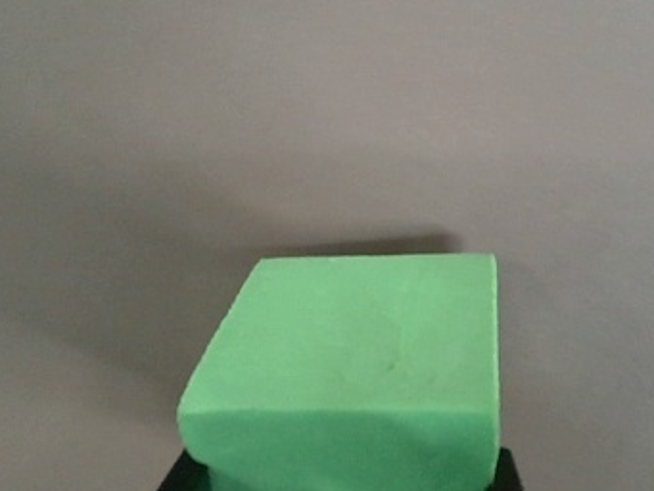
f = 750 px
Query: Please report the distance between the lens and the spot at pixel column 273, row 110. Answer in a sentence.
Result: The spot at pixel column 273, row 110 sits about 184 millimetres away.
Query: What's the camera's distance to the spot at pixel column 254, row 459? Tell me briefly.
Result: About 136 millimetres from the camera.
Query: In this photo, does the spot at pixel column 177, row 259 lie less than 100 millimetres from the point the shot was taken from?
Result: nope
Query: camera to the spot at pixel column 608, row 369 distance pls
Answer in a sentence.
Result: It's roughly 206 millimetres from the lens.
